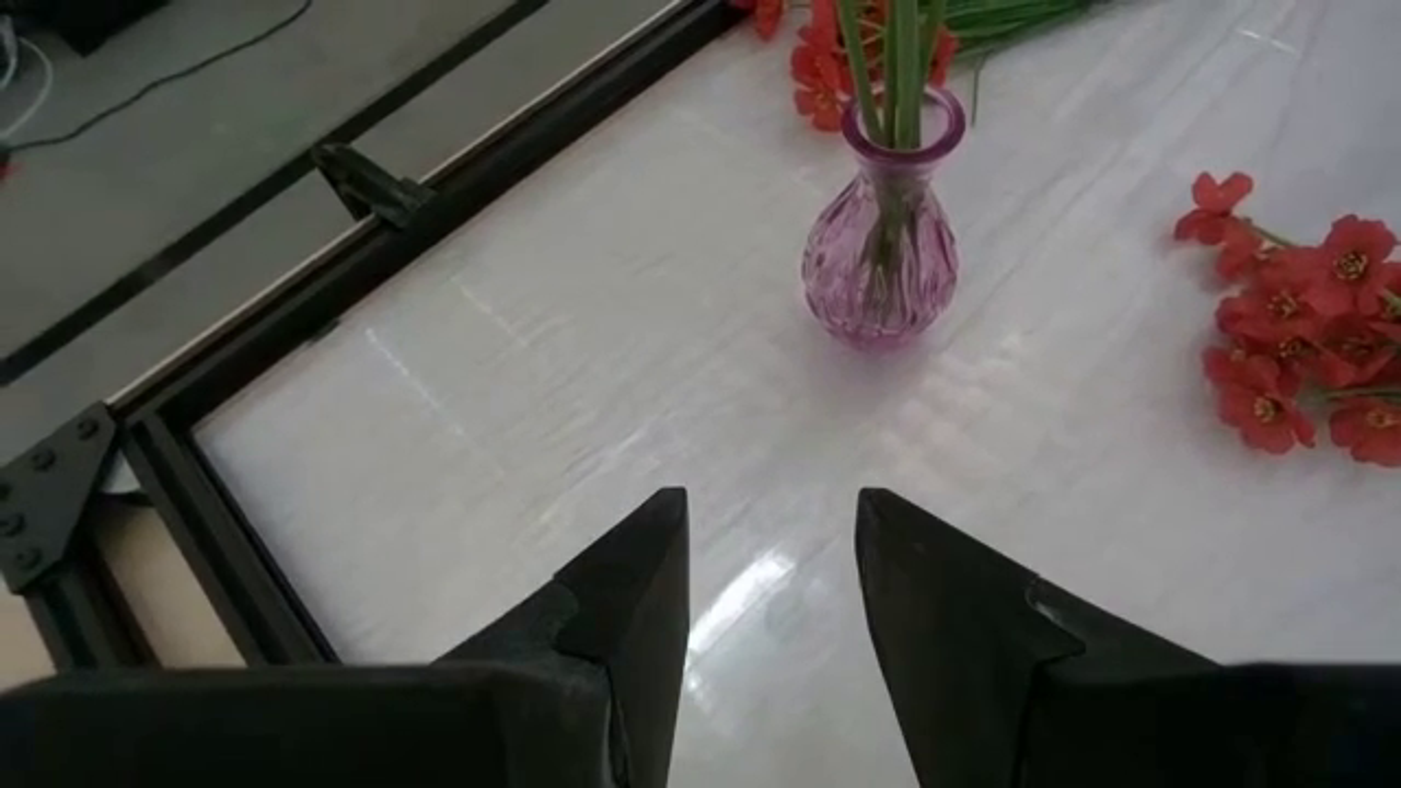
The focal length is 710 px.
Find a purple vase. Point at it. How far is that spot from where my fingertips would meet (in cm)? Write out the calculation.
Where the fingertips would meet: pixel (773, 524), depth ≈ 11.0 cm
Purple vase: pixel (878, 255), depth ≈ 25.8 cm
Forward = object depth - fingertip depth = 25.8 - 11.0 = 14.8 cm
Right of the fingertips ≈ 5.2 cm
Down from the fingertips ≈ -7.2 cm
Total distance = sqrt(forward^2 + right^2 + down^2) = sqrt(14.8^2 + 5.2^2 + (-7.2)^2) = 17.3 cm
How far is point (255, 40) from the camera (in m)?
1.746
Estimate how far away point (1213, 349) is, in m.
0.286
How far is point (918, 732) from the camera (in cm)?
8.3
